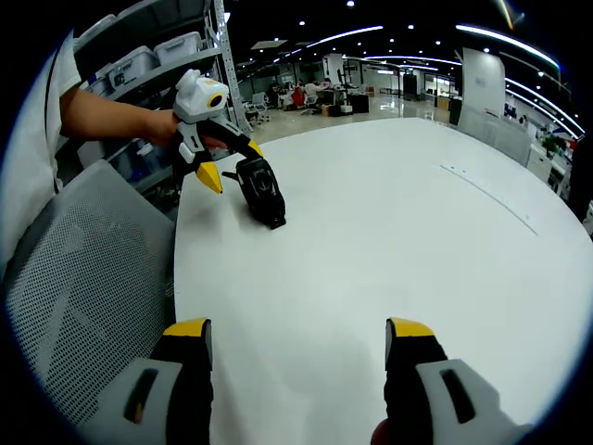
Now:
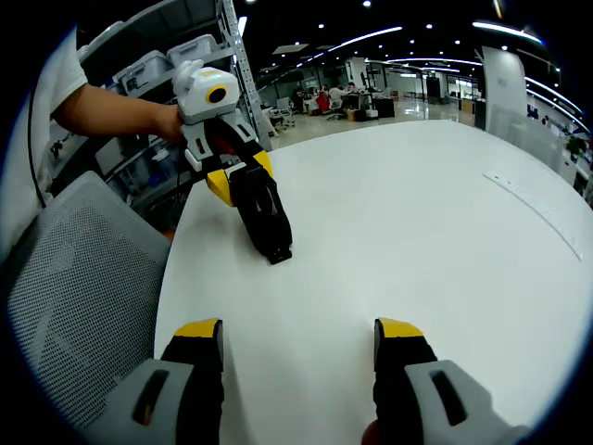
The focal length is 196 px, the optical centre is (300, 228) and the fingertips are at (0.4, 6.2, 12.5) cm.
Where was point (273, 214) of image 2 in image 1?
[273, 194]
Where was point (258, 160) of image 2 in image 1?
[258, 153]
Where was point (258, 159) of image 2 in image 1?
[258, 152]
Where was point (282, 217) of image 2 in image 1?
[279, 196]
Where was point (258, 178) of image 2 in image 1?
[260, 166]
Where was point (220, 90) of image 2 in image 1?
[219, 97]
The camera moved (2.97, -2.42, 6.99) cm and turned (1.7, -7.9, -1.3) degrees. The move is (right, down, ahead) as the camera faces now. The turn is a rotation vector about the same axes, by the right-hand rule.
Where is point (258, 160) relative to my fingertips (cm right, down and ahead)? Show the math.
Match in image 1: (258, 153)
Lens distortion: small
Without the rotation = (258, 153) rotated by (-1.7, 7.9, 1.3) degrees = (288, 160)
Shift in x = 288 − 258 = 30 px
Pixels from centre = 288 − 300 = -12 px
Depth = (focal length × move right − pixels from centre × move ahead) / shift = (196 × 2.97 − (-12) × 6.99) / 30 = (582.12 − (-83.88)) / 30 = 666 / 30 = 22.2 cm
Right of the camera ≈ -5.1 cm
Down from the camera ≈ -8.2 cm
From the fingertips = (right, down, depth) − fingertips = (-5.1, -8.2, 22.2) − (0.4, 6.2, 12.5) = (-5.5, -14.4, 9.7) cm
If I closed now, would that point be between the fingertips? no
